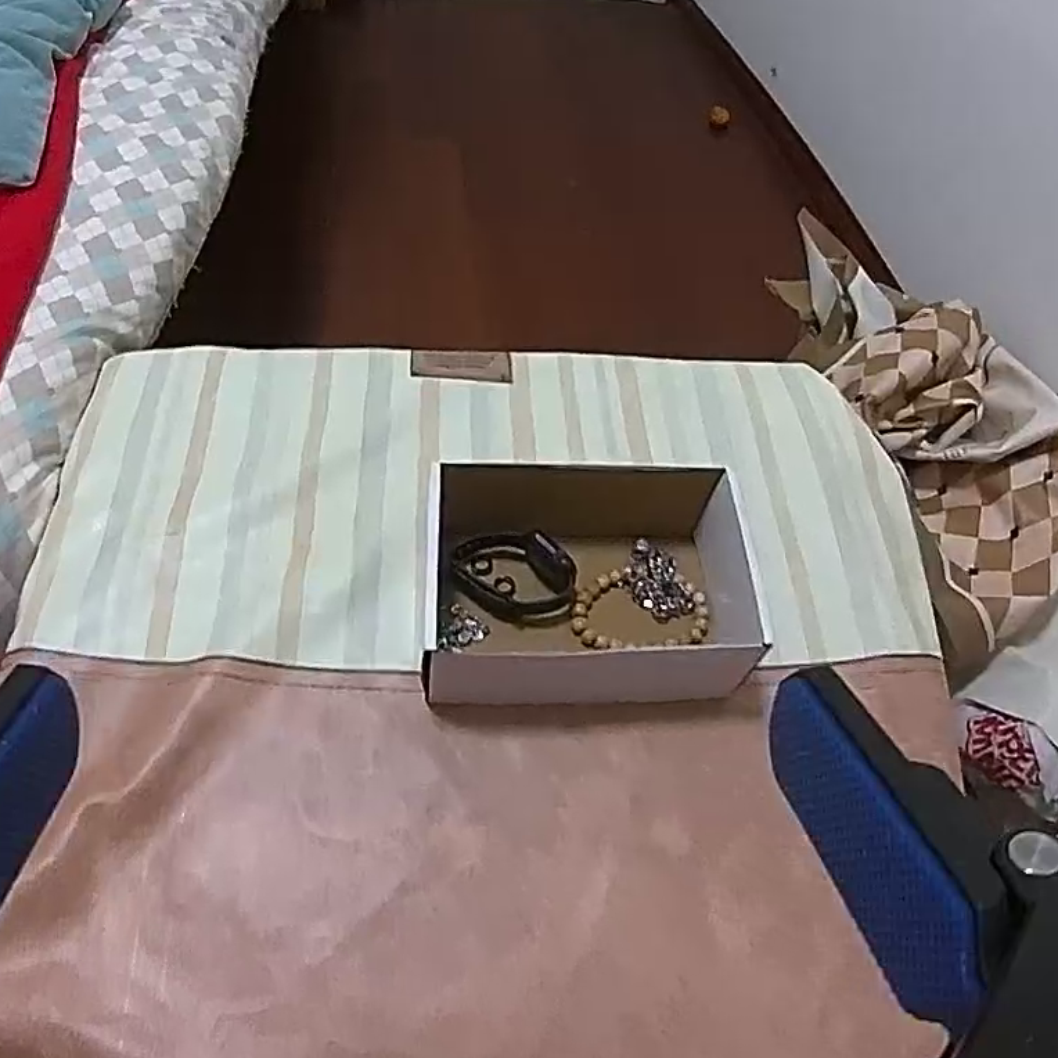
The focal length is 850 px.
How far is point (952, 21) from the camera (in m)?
1.008
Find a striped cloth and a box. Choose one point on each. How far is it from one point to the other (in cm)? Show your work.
Striped cloth: pixel (238, 499), depth ≈ 53.5 cm
Box: pixel (592, 511), depth ≈ 50.0 cm
Offset in the image plane ≈ 21.9 cm
Depth offset = 53.5 − 50.0 = 3.5 cm
Total distance = √(offset in the image plane² + depth offset²) = √(21.9² + 3.5²) = 22.2 cm
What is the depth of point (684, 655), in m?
0.398
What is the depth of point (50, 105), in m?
0.765
